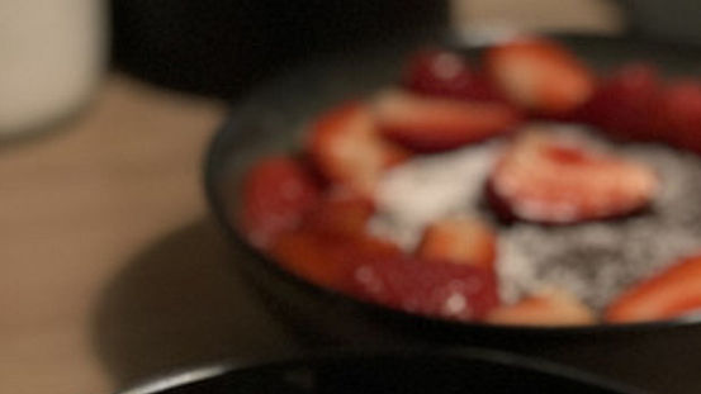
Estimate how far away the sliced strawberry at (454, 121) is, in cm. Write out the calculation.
Opposite edges: (372, 105), (519, 123)
Physical size ≈ 3.4 cm
Size in the image = sqrt((519 - 372)^2 + (123 - 105)^2) = 148 px
Focal length ≈ 2790 px
Depth = focal length * physical size / size in the image = 2790 * 3.4 / 148 = 64.1 cm
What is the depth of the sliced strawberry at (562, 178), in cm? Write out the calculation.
Opposite edges: (493, 167), (648, 206)
Physical size ≈ 3.4 cm
Size in the image = sqrt((648 - 493)^2 + (206 - 167)^2) = 160 px
Depth = focal length * physical size / size in the image = 2790 * 3.4 / 160 = 59.3 cm
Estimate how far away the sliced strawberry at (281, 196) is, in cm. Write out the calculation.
Opposite edges: (268, 157), (267, 247)
Physical size ≈ 2.0 cm
Size in the image = sqrt((268 - 267)^2 + (247 - 157)^2) = 90 px
Depth = focal length * physical size / size in the image = 2790 * 2.0 / 90 = 62.0 cm
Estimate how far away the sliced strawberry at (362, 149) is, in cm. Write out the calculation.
Opposite edges: (314, 123), (371, 196)
Physical size ≈ 2.1 cm
Size in the image = sqrt((371 - 314)^2 + (196 - 123)^2) = 93 px
Depth = focal length * physical size / size in the image = 2790 * 2.1 / 93 = 63.0 cm
